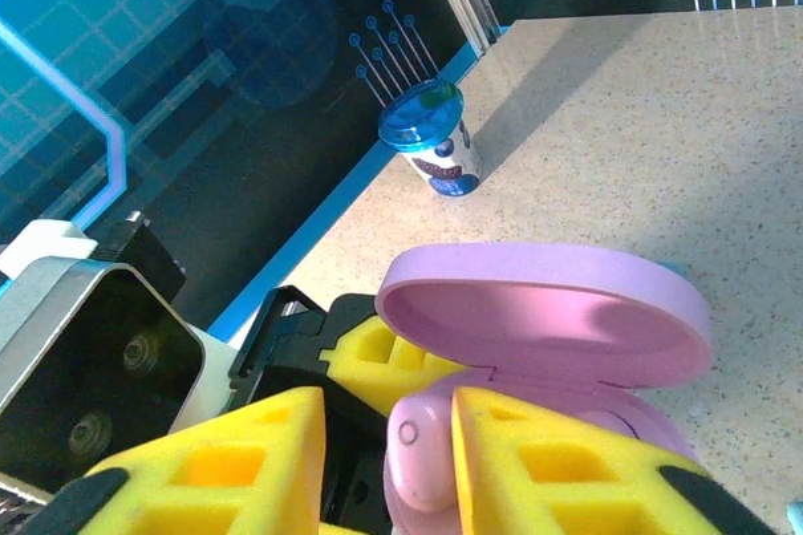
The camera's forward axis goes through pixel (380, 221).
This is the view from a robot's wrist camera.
Q: In inches, what are the coordinates of the earbud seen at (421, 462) in a camera-aligned frame (x right, y down, z forward) whose origin is the gripper's fingertip point?
A: (0.3, 0.5, 0.2)
Q: Report x, y, z in inches for the lid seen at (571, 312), relative to the camera, with axes x right, y down, z forward.
A: (1.4, 0.7, 3.8)
